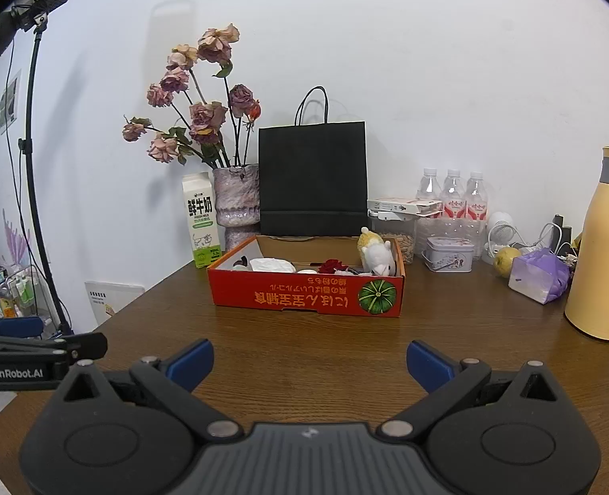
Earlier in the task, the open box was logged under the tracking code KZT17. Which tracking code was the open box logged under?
The open box was logged under the code KZT17.
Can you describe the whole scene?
A black gripper with blue pads reaches toward a brown table set against a white wall. On the table are an open red box holding small items, a vase of dusty pink flowers, a black paper bag, a carton and some clear bottles. A pale yellow flask stands at the right, and a black stand with cables is at the left.
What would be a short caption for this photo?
Robot gripper facing a cluttered table
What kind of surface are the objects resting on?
They are resting on a dark brown wood-look tabletop.
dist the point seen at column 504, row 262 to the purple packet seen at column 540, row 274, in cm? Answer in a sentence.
The distance separating the point seen at column 504, row 262 and the purple packet seen at column 540, row 274 is roughly 10.6 centimetres.
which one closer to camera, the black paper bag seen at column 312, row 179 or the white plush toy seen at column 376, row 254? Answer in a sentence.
In the comparison between the black paper bag seen at column 312, row 179 and the white plush toy seen at column 376, row 254, the closer to the camera is the white plush toy.
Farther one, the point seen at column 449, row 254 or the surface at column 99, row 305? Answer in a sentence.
In this photo, of the point seen at column 449, row 254 and the surface at column 99, row 305, the more distant one is the surface at column 99, row 305.
